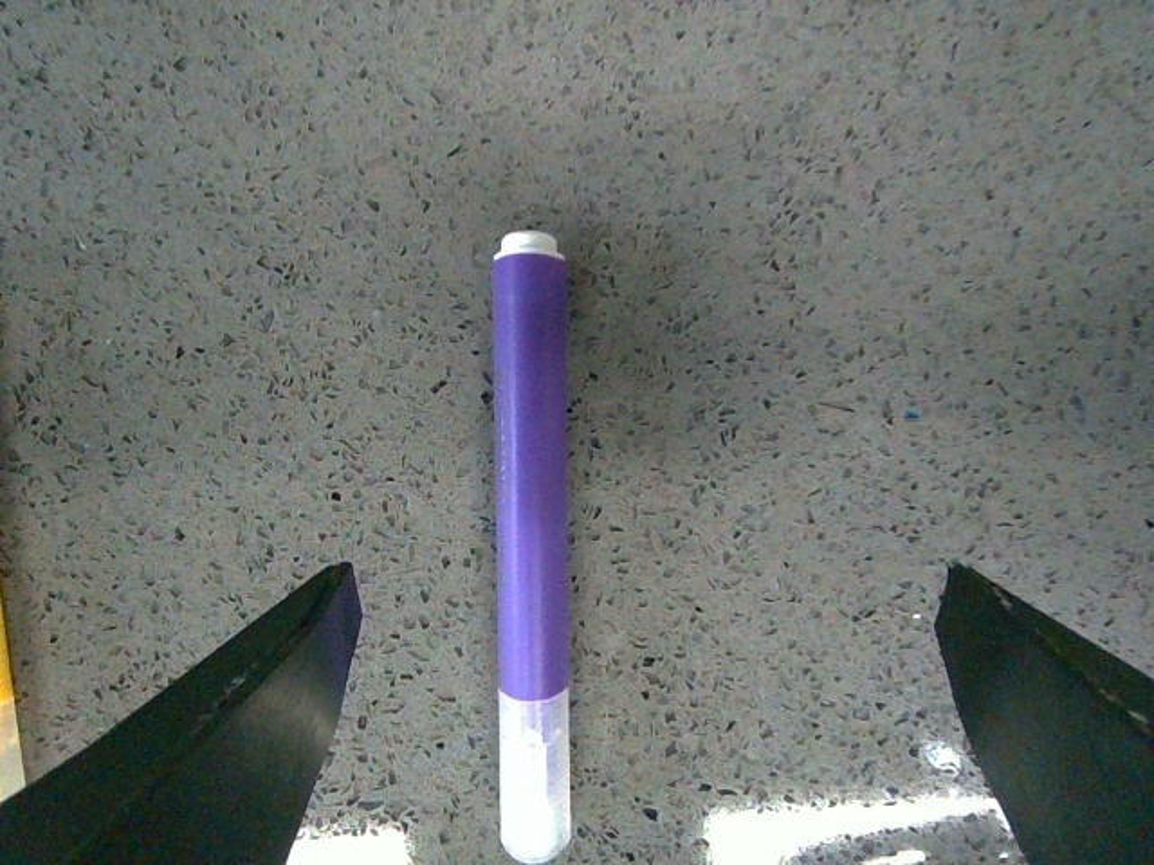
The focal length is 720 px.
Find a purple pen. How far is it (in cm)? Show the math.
Position in the image: (531, 278)
Edge pixels: (498, 547), (566, 546)
Size in the image = √((566 - 498)² + (547 - 546)²) = 68 px
Actual size ≈ 1.5 cm
Depth = focal length × actual size / size in the image = 720 × 1.5 / 68 = 15.9 cm
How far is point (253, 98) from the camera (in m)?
0.16
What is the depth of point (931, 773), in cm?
16.4
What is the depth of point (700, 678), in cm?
16.3
